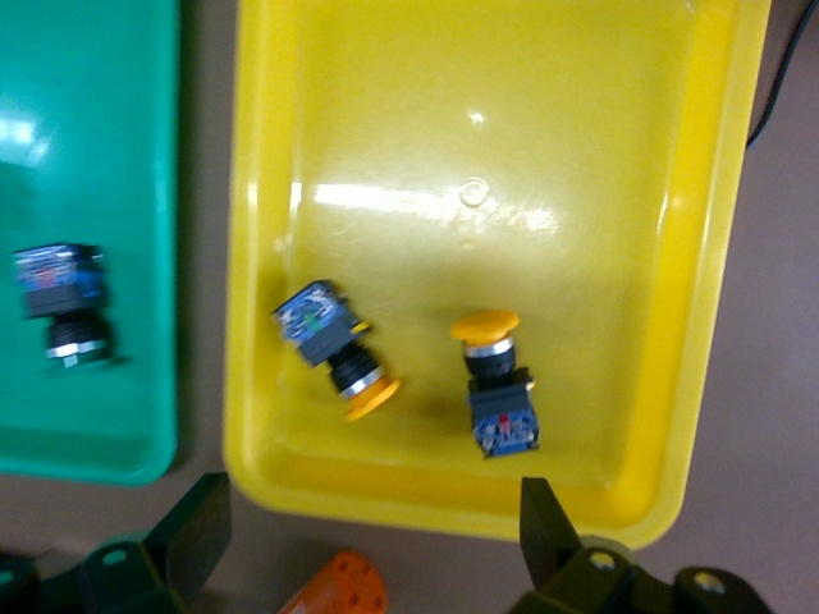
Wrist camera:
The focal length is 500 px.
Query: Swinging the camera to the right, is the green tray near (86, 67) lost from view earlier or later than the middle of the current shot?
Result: earlier
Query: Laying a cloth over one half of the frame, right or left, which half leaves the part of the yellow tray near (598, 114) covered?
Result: right
